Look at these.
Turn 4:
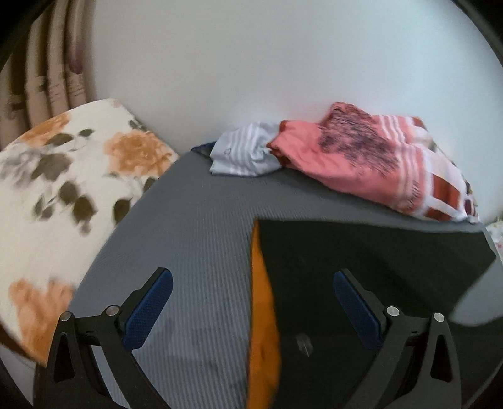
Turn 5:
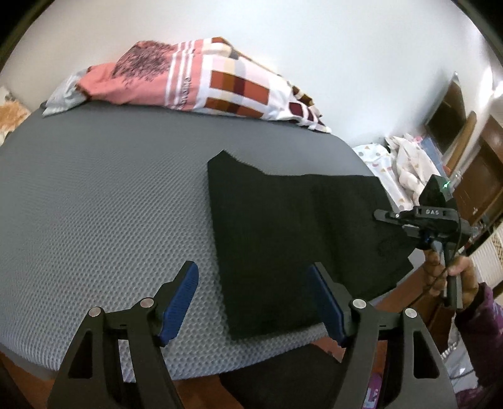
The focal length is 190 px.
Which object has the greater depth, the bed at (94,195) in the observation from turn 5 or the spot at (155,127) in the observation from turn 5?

Out of the bed at (94,195) in the observation from turn 5 and the spot at (155,127) in the observation from turn 5, the one further from the camera is the spot at (155,127) in the observation from turn 5.

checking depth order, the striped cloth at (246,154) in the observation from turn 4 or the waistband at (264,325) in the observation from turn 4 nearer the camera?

When the striped cloth at (246,154) in the observation from turn 4 and the waistband at (264,325) in the observation from turn 4 are compared by distance to the camera, the closer is the waistband.

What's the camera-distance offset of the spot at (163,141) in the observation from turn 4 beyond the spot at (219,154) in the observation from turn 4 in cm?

The depth of the spot at (163,141) in the observation from turn 4 exceeds that of the spot at (219,154) in the observation from turn 4 by 8.6 cm.

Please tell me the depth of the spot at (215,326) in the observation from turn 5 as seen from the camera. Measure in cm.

Judging by eye, the spot at (215,326) in the observation from turn 5 is 16.3 cm from the camera.

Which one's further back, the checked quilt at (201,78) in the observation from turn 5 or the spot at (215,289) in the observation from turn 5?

In terms of distance to the camera, between the checked quilt at (201,78) in the observation from turn 5 and the spot at (215,289) in the observation from turn 5 the larger belongs to the checked quilt at (201,78) in the observation from turn 5.

